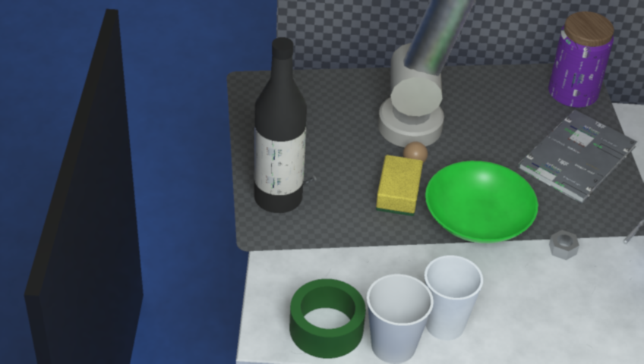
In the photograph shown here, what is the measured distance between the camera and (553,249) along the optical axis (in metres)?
1.842

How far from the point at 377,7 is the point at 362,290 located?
0.808 meters

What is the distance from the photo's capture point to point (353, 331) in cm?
167.1

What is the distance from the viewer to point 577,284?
1.811m

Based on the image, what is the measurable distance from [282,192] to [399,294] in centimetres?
27.2

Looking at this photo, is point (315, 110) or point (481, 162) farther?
point (315, 110)

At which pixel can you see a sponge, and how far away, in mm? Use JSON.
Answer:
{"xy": [399, 185], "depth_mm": 1891}

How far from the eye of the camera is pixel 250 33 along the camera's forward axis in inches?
125.84

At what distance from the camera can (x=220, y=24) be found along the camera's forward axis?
321.8 centimetres

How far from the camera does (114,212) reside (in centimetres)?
212.6

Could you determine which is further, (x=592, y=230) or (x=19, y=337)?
(x=19, y=337)

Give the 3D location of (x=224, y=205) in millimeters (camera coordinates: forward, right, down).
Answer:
(2748, -219, 52)

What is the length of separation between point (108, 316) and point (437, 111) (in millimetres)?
674

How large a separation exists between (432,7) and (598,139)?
1.274 feet

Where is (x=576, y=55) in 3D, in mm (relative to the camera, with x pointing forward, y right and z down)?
(2018, 420, -208)

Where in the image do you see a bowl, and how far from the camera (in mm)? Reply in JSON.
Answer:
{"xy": [481, 202], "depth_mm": 1919}

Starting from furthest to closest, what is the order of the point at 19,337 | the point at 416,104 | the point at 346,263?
the point at 19,337
the point at 416,104
the point at 346,263

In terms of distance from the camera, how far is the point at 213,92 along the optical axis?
118.94 inches

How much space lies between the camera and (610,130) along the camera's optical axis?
204.2 cm
